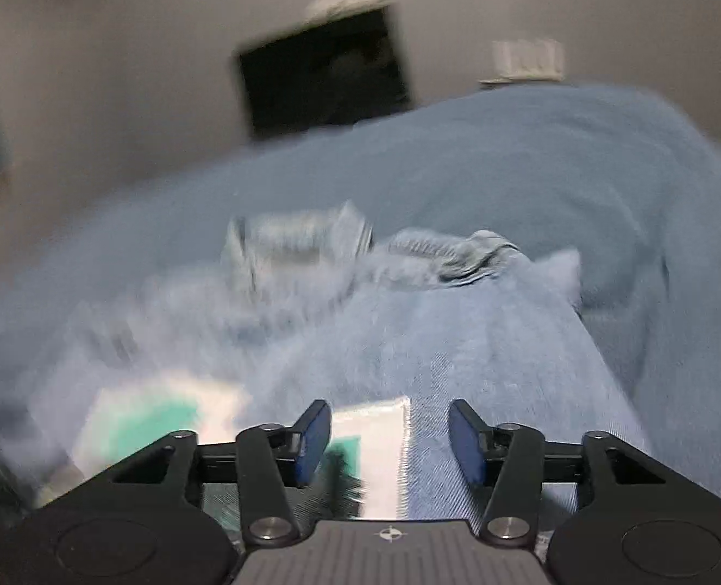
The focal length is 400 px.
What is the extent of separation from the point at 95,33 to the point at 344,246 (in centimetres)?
263.0

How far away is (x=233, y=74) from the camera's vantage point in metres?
1.781

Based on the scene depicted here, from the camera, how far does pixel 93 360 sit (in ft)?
0.892

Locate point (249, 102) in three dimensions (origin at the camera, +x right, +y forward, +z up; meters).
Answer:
(-0.542, 1.754, 0.911)

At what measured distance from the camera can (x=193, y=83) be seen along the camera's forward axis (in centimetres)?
182.9

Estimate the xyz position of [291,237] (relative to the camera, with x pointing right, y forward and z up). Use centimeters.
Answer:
(-6.3, 36.9, 5.1)

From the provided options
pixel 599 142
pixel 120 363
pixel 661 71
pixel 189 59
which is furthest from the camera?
pixel 189 59

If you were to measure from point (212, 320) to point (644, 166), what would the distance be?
0.447 meters

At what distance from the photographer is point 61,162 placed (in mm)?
1904

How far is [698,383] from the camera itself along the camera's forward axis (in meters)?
0.148

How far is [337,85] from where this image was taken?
1650mm

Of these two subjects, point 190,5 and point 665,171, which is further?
point 190,5

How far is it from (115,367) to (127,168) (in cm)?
239.1

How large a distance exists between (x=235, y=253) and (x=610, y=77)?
1919 mm

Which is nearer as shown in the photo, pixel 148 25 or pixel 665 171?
pixel 665 171

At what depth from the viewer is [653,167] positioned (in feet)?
1.126

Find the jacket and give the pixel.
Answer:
[469, 348]

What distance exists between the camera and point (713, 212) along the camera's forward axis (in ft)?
0.827
